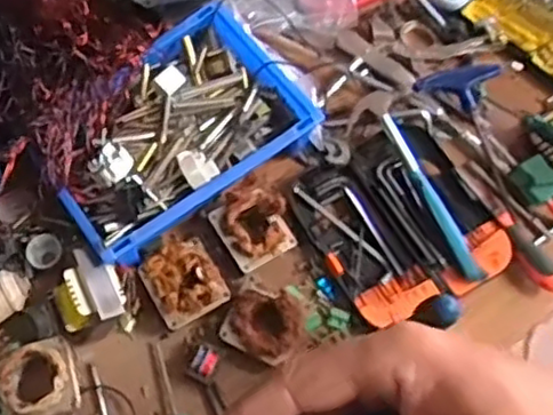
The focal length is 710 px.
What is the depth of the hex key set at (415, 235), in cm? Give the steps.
Edges: (359, 143), (464, 295)
True size ≈ 22.5 cm
Size in the image = sqrt((464 - 359)^2 + (295 - 143)^2) = 185 px
Depth = focal length * true size / size in the image = 710 * 22.5 / 185 = 86.4 cm
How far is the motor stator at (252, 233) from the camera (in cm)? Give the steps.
Edges: (234, 187), (275, 257)
True size ≈ 9.8 cm
Size in the image = sqrt((275 - 234)^2 + (257 - 187)^2) = 81 px
Depth = focal length * true size / size in the image = 710 * 9.8 / 81 = 85.9 cm
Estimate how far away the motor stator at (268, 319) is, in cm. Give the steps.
Edges: (230, 303), (305, 344)
True size ≈ 9.6 cm
Size in the image = sqrt((305 - 230)^2 + (344 - 303)^2) = 85 px
Depth = focal length * true size / size in the image = 710 * 9.6 / 85 = 80.2 cm
